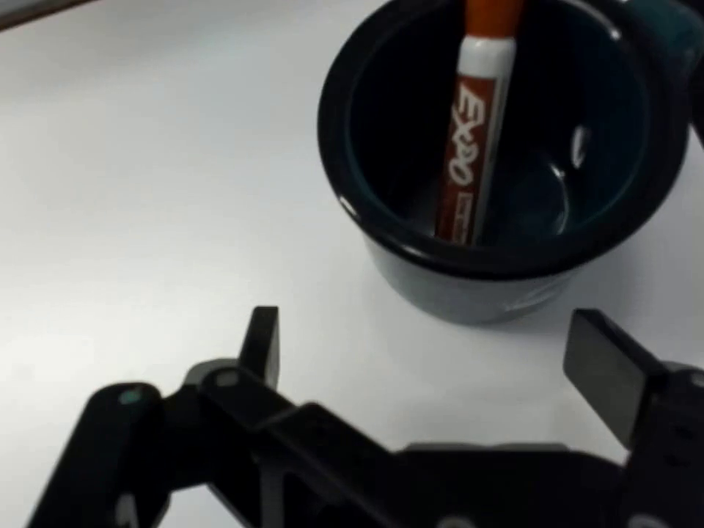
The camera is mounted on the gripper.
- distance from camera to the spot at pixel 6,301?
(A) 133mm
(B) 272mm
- B
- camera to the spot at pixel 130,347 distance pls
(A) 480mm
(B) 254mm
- B
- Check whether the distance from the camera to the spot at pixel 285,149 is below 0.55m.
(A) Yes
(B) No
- A
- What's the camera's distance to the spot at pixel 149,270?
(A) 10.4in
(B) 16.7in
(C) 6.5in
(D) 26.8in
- A
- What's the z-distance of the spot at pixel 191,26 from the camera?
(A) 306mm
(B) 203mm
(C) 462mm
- A
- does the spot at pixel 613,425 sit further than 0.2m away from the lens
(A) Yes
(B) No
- B
